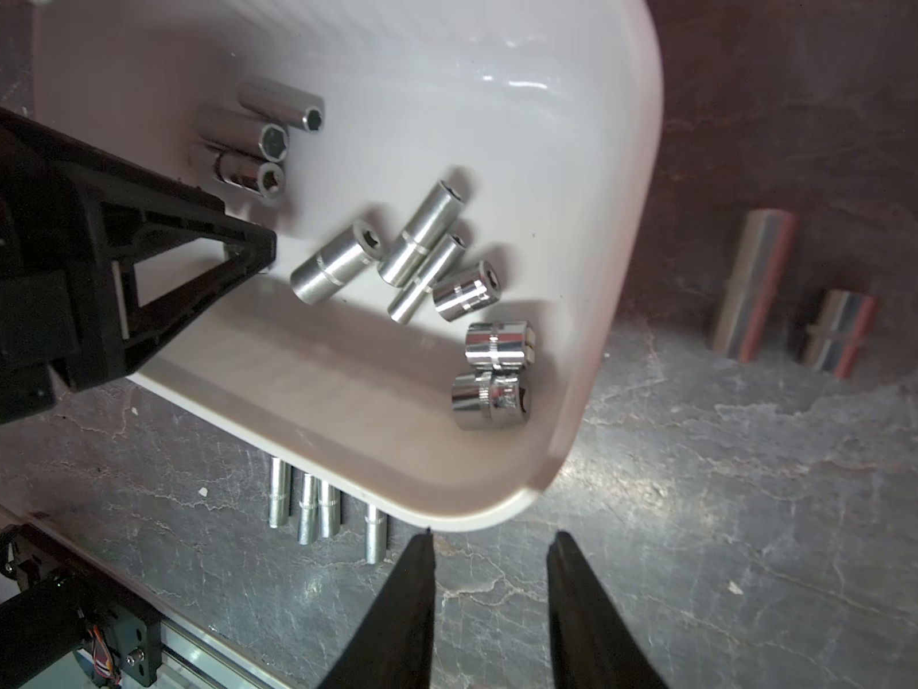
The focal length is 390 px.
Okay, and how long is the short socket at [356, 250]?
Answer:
5.1 centimetres.
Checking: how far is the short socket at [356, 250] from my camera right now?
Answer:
18.2 centimetres.
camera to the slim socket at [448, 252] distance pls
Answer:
17.2 centimetres.
